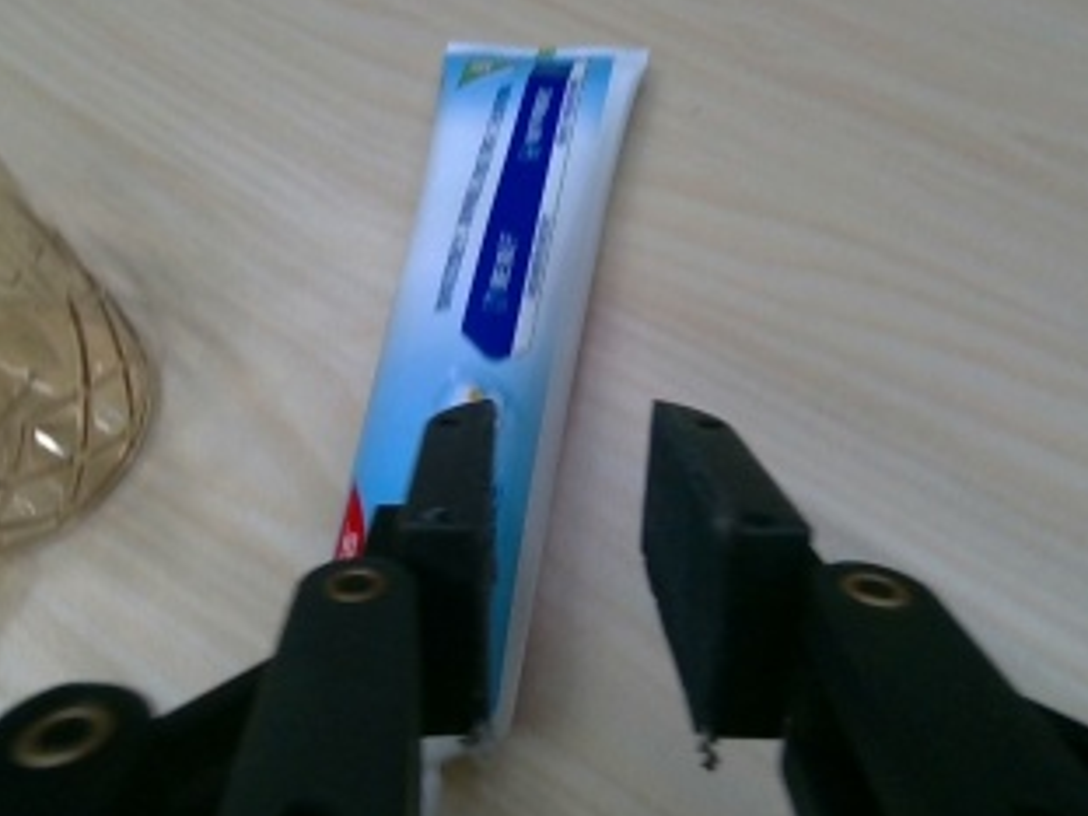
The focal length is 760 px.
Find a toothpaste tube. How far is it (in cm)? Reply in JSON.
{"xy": [537, 103], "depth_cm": 19.3}
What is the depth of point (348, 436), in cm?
17.8
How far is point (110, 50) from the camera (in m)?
0.23
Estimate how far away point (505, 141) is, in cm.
18.9
